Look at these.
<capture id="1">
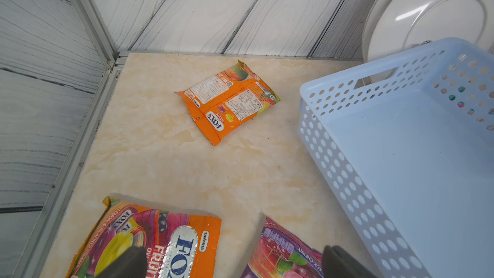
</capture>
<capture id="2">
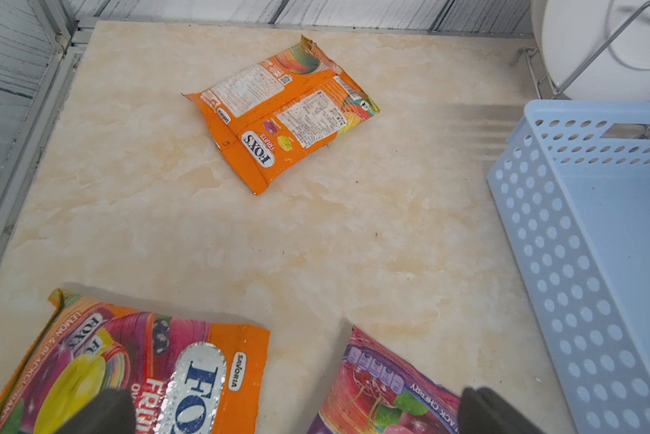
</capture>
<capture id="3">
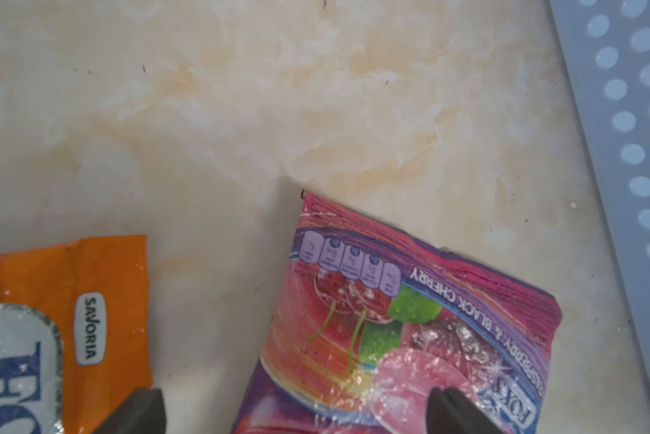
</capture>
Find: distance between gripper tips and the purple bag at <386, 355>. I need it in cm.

Approx. 5.2cm

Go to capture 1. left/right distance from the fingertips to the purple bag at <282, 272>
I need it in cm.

6.4cm right

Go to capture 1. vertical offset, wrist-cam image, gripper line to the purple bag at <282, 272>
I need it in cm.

14.4cm down

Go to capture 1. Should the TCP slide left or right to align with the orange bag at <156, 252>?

Left

